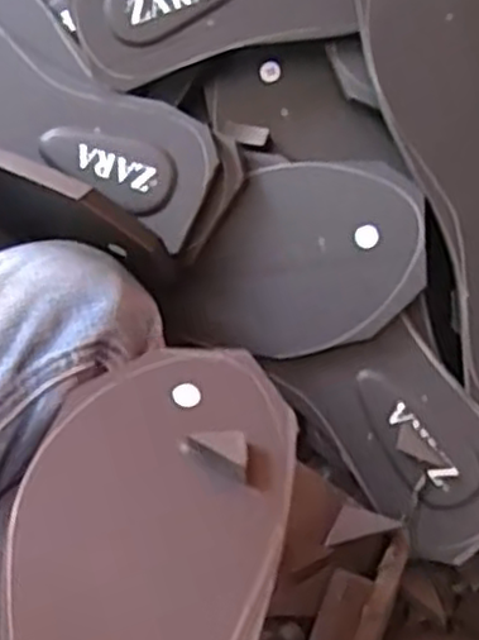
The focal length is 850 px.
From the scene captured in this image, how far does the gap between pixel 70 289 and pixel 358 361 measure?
0.160 meters

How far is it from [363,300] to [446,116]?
103 mm

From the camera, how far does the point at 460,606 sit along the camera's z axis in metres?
0.466

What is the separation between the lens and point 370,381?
45.4 cm

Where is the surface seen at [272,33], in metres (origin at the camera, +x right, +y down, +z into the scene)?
(0.017, -0.149, 0.442)

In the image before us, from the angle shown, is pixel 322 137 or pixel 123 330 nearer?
pixel 123 330

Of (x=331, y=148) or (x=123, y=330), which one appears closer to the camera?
(x=123, y=330)

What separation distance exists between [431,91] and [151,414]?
0.222m

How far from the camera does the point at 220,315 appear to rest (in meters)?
0.469

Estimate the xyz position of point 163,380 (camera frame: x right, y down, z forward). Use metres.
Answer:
(-0.033, 0.026, 0.368)

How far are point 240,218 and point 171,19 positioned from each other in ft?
0.365

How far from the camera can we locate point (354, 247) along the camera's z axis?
445 millimetres

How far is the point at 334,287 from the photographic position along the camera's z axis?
1.479ft

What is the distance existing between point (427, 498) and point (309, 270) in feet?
0.431

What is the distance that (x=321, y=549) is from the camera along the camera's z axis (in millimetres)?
437

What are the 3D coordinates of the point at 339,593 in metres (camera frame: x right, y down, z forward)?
(0.047, 0.131, 0.415)

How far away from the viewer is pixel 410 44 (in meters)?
0.433

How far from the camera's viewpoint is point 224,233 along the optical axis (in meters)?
0.465

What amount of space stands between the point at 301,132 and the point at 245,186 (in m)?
0.048

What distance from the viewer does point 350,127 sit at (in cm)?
46.3
